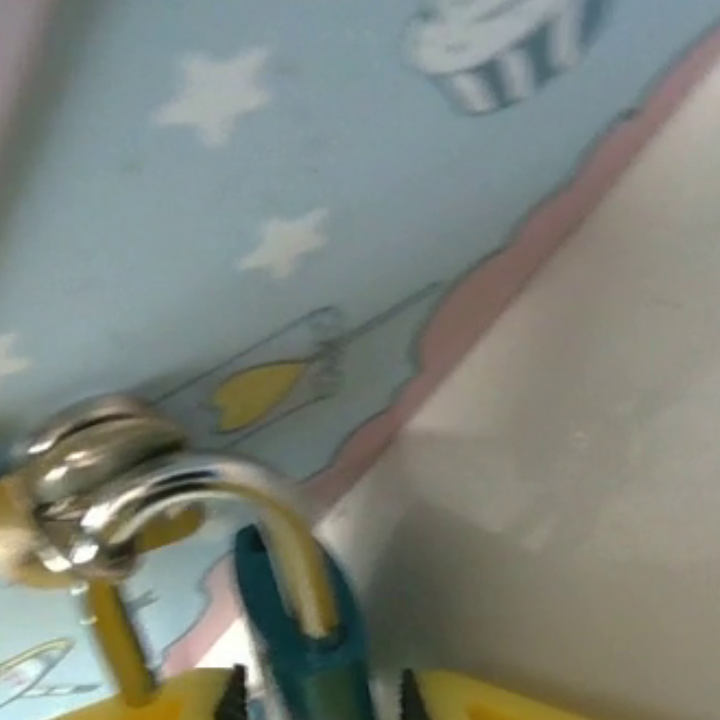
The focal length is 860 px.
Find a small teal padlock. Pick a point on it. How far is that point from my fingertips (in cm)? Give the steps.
Where the fingertips would meet: at (326, 712), depth ≈ 9.4 cm
Small teal padlock: at (321, 716), depth ≈ 8.8 cm
Forward = object depth - fingertip depth = 8.8 - 9.4 = -0.6 cm
Right of the fingertips ≈ -0.1 cm
Down from the fingertips ≈ -0.1 cm
Straight-line distance = √(forward² + right² + down²) = √((-0.6)² + (-0.1)² + (-0.1)²) = 0.6 cm
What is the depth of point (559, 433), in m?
0.086
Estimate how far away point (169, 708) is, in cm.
8.1
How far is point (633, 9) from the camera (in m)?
0.066
